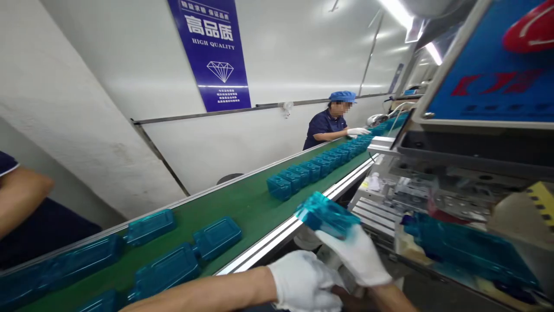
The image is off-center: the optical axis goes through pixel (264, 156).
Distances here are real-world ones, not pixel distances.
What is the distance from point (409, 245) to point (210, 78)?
5.303 ft

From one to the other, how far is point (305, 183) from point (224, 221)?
39.6cm

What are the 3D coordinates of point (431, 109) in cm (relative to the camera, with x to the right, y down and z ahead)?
(19.0, -7.1, 15.3)

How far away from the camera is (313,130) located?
1.378 meters

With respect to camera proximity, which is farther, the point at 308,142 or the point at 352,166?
the point at 308,142

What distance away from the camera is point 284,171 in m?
0.617

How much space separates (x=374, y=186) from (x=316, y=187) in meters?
0.226

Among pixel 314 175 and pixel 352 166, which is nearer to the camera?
pixel 314 175

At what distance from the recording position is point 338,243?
9.98 inches

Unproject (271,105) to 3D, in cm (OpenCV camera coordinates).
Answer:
(7.9, -88.1, 175.0)

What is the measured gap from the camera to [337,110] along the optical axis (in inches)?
49.75

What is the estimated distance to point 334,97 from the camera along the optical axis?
1.215m

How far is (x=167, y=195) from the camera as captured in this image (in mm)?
1251

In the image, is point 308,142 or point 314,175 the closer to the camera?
point 314,175

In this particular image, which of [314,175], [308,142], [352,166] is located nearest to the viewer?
[314,175]

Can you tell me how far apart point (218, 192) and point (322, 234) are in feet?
1.659

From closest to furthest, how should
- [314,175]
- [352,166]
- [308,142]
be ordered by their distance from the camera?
[314,175] < [352,166] < [308,142]

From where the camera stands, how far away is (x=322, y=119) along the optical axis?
1.304m

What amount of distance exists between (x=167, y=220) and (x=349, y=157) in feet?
3.355

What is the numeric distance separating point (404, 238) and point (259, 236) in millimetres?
367

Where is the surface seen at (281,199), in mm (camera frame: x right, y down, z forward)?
(68, 230, 554)

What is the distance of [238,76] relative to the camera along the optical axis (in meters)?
1.258

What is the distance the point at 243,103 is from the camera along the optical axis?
144.4 cm
